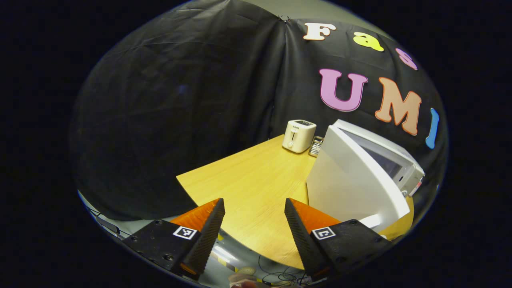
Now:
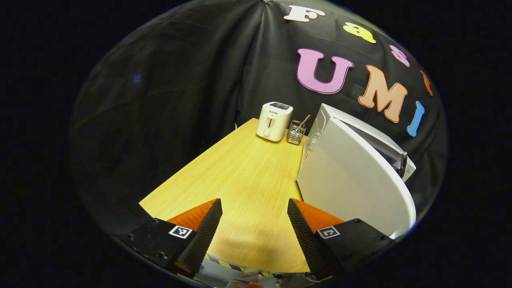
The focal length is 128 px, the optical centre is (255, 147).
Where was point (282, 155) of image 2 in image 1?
[301, 165]
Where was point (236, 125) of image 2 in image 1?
[268, 139]
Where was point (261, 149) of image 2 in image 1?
[283, 158]
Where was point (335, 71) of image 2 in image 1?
[352, 89]
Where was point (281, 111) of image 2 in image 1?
[303, 126]
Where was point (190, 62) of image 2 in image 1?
[230, 83]
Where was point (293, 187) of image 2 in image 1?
[301, 187]
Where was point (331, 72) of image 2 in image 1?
[349, 90]
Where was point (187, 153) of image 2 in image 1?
[222, 156]
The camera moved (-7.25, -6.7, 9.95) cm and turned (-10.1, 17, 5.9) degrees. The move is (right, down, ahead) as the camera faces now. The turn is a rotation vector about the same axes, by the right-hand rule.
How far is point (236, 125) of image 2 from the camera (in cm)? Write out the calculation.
In image 1: (268, 139)
Lens distortion: small
Corrected for the turn = (268, 139) rotated by (10.1, -17, -5.9) degrees = (227, 116)
Parallax in x = 227 - 236 = -9 px, too small to triangulate
Estimated depth ≈ 90.8 cm
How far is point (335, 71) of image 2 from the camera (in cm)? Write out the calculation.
In image 1: (352, 89)
Lens distortion: too large to triangulate
Estimated depth ≈ 47.8 cm
